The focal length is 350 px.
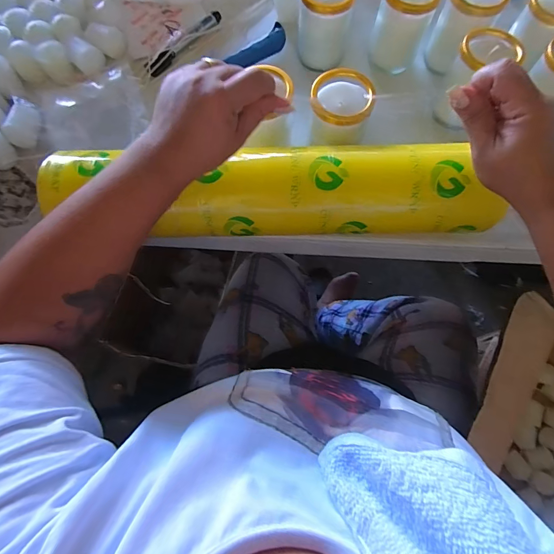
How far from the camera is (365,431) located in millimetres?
277

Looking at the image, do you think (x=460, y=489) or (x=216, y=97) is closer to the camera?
(x=460, y=489)

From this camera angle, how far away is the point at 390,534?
18.8 cm

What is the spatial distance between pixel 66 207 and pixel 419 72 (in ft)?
1.662

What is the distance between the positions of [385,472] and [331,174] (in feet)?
0.839

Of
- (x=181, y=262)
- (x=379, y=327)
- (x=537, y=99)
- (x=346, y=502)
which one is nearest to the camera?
(x=346, y=502)

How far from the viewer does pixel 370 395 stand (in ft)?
1.048

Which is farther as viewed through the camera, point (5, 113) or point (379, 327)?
point (379, 327)

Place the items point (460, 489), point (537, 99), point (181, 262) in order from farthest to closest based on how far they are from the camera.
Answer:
point (181, 262) → point (537, 99) → point (460, 489)

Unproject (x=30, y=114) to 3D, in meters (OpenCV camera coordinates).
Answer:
(-0.323, -0.214, 0.455)

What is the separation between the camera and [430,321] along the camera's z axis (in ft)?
1.887

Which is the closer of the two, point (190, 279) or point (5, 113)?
point (5, 113)

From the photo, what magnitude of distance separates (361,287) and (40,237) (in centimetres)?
100.1

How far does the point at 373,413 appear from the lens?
11.56 inches

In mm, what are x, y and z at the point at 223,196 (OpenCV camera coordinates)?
(-53, -81, 350)

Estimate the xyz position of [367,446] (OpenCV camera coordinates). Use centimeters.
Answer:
(5.9, 10.9, 22.9)

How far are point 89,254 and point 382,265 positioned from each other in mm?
971

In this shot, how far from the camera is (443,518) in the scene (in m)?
0.183

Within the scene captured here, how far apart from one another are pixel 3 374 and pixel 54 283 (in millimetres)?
72

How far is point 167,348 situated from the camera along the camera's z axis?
3.502 feet

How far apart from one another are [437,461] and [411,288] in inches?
37.85

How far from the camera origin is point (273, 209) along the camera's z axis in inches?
13.99

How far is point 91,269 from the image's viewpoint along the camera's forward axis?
0.954 ft
